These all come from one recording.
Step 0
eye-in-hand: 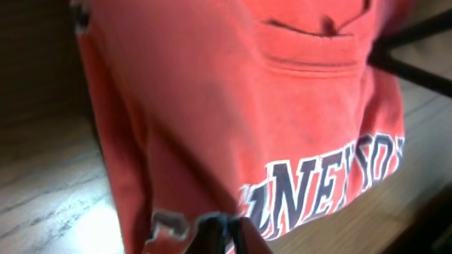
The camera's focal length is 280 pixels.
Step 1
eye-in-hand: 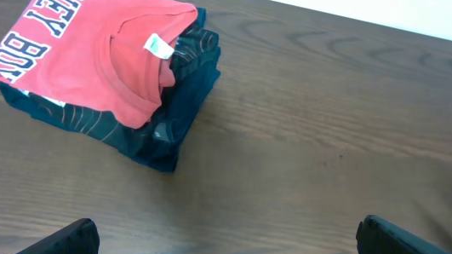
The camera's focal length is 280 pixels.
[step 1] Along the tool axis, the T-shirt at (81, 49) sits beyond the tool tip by 11 in.
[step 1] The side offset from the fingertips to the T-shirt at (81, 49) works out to 7 in to the left.
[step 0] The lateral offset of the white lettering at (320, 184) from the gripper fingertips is 2 in to the right.
